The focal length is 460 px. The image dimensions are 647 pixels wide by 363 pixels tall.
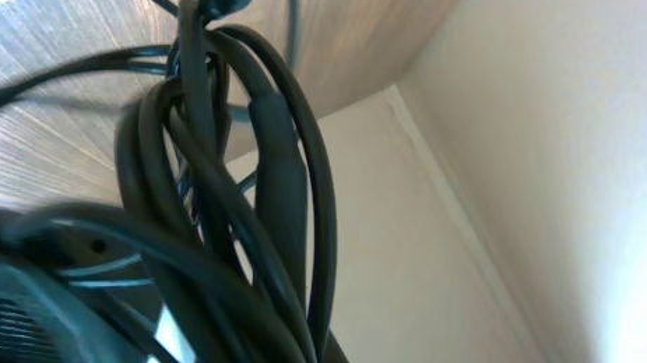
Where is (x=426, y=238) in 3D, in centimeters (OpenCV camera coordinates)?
(19.5, 10.8, 88.0)

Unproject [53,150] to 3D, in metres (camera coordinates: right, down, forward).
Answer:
(-0.276, -0.032, 0.443)

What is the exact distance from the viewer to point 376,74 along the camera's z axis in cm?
77.2

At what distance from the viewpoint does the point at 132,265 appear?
13.7 centimetres

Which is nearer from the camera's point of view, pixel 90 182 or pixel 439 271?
pixel 90 182

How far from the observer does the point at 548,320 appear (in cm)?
80.8

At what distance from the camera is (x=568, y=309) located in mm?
739

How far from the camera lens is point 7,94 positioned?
321 mm

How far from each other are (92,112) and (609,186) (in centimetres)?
56.6

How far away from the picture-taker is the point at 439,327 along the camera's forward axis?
861mm

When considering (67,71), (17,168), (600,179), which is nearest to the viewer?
(67,71)

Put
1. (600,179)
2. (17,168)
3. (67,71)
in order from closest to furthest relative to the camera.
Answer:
(67,71), (17,168), (600,179)

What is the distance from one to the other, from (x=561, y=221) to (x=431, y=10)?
34.2 centimetres

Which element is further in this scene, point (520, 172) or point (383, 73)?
point (383, 73)

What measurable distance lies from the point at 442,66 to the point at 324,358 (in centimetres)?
71.6

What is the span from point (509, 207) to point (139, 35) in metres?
0.624

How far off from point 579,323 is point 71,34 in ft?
2.576

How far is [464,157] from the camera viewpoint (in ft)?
2.623

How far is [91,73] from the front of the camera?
1.151 ft

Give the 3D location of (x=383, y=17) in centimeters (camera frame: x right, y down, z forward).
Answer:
(7.1, -19.8, 55.3)

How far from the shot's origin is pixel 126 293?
0.141 m

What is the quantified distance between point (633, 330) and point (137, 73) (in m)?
0.684
